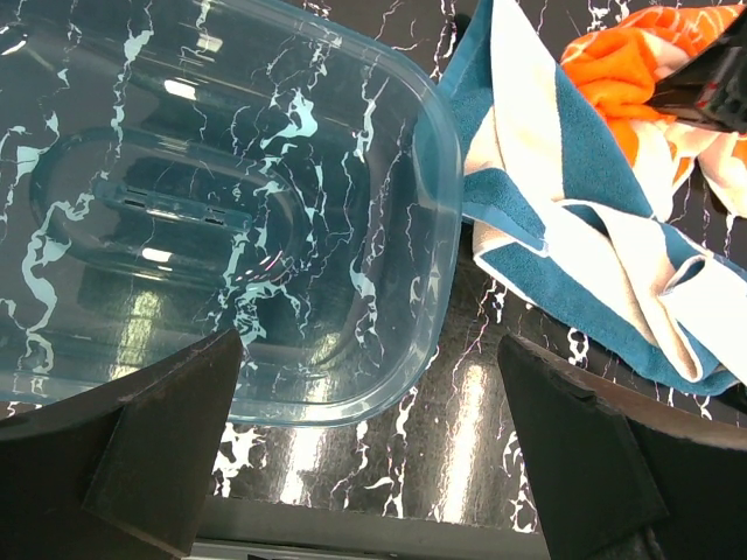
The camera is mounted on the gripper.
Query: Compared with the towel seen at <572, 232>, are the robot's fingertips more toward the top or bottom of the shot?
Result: bottom
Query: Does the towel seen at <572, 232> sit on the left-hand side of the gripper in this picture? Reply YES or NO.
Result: NO
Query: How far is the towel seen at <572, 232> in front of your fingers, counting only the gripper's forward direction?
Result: 21cm
